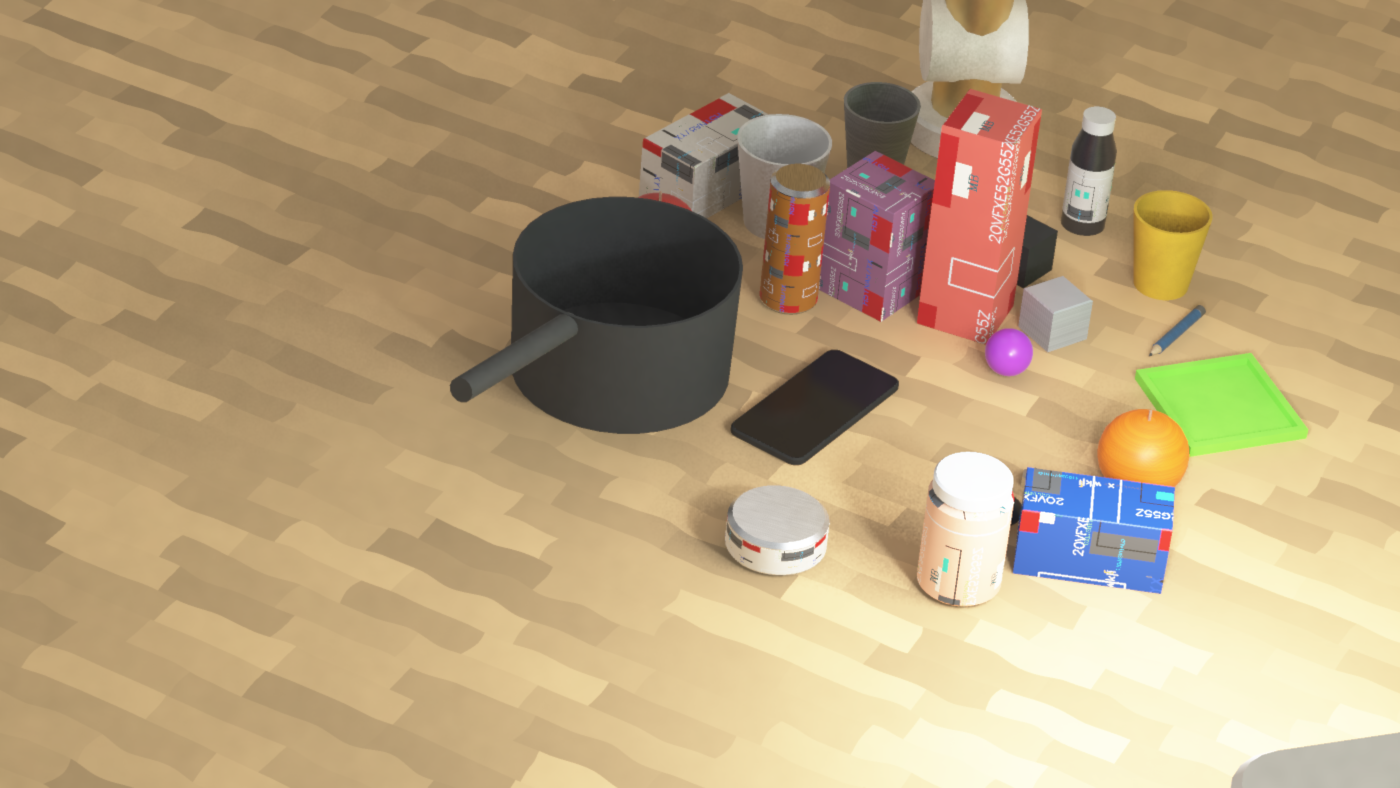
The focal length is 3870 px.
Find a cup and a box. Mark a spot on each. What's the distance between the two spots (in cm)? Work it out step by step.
Cup: at (1168, 242), depth ≈ 351.3 cm
Box: at (698, 156), depth ≈ 357.7 cm
Difference in the image plane ≈ 43.5 cm
Depth difference = 357.7 - 351.3 = 6.4 cm
Total distance = sqrt(difference in the image plane^2 + depth difference^2) = sqrt(43.5^2 + 6.4^2) = 44.0 cm
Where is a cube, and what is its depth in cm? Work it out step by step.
Location: (1055, 314)
Edges: (1018, 326), (1092, 301)
Apparent size = sqrt((1092 - 1018)^2 + (326 - 301)^2) = 78 px
Real size ≈ 7.2 cm
Depth = focal length * real size / apparent size = 3870 * 7.2 / 78 = 357.2 cm
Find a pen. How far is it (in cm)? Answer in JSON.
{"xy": [1177, 330], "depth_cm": 350.8}
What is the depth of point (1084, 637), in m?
3.163
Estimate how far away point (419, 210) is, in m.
3.595
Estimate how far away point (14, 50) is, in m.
3.768
